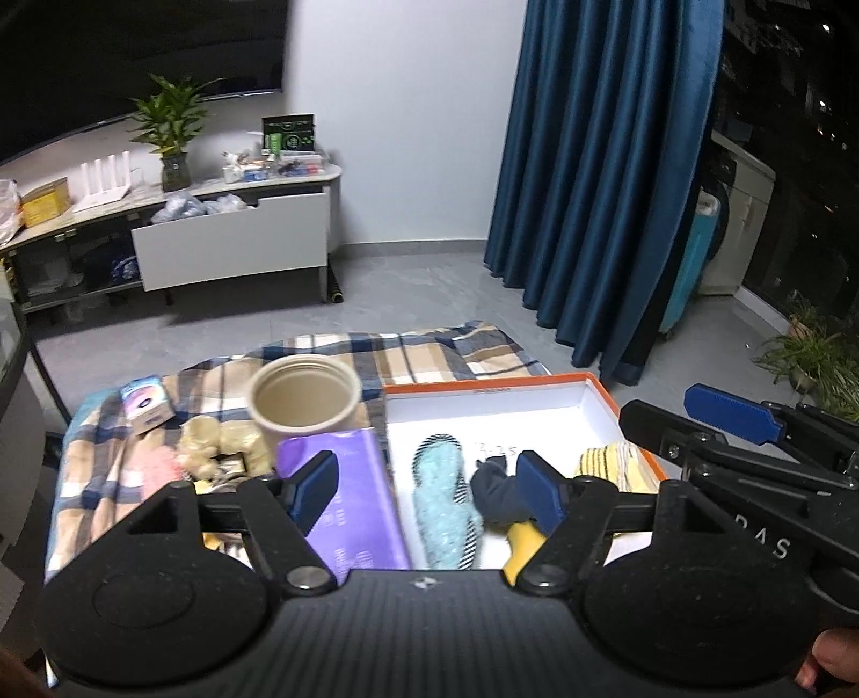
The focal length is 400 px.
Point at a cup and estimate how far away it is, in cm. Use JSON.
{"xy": [304, 400], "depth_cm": 31.4}
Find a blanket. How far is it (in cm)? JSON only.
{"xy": [419, 352], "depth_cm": 48.3}
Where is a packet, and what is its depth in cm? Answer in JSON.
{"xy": [357, 510], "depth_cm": 20.7}
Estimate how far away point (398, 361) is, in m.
0.470
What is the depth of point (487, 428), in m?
0.389
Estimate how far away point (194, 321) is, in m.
1.152
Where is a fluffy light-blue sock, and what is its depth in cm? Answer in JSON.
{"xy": [442, 497], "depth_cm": 28.9}
